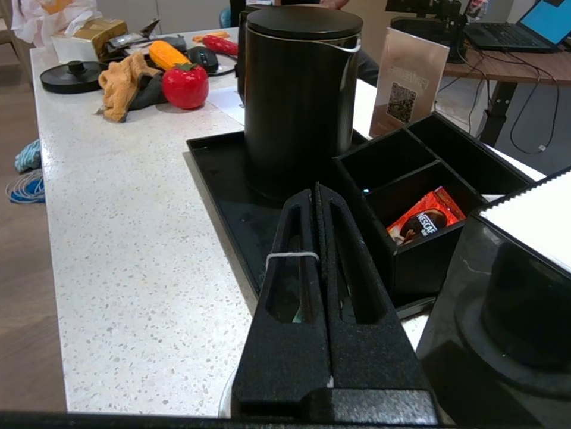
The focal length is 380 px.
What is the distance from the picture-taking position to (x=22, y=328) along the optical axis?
1252 millimetres

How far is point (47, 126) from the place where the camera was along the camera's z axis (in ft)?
1.97

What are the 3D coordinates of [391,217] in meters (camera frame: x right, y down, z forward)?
(0.101, 0.002, 0.367)

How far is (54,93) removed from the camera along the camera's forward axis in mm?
702

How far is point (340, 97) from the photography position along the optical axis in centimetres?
38.6

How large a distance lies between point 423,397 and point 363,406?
0.037 feet

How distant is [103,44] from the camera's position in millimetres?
801

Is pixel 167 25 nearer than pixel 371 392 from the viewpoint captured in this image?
No

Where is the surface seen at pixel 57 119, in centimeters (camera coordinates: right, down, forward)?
(-37.1, -15.5, 61.8)

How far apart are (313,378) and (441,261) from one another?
0.27m

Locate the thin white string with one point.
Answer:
(289,255)

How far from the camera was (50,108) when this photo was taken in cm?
65.1

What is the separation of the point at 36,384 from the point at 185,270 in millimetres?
1065

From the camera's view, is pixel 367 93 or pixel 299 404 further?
pixel 367 93

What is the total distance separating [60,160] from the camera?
520 mm

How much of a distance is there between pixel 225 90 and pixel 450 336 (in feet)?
2.04

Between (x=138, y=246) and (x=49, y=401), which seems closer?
(x=138, y=246)

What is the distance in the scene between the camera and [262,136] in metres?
0.41
